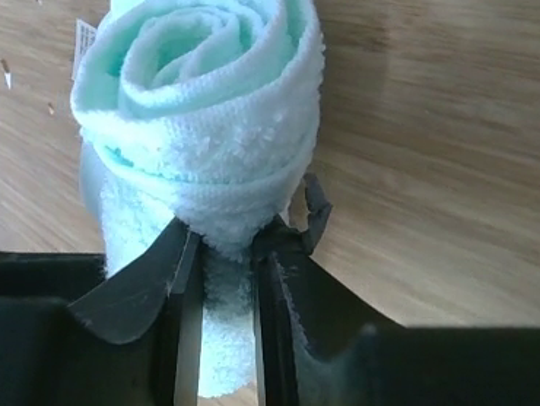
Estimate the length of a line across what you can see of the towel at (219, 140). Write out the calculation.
Physical size ≈ 5.7 cm
Edge pixels: (72, 101), (309, 164)
Size in pixels = sqrt((309 - 72)^2 + (164 - 101)^2) = 245 px
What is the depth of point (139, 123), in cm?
11.7
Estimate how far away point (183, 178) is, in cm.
11.9
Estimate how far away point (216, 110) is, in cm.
11.3
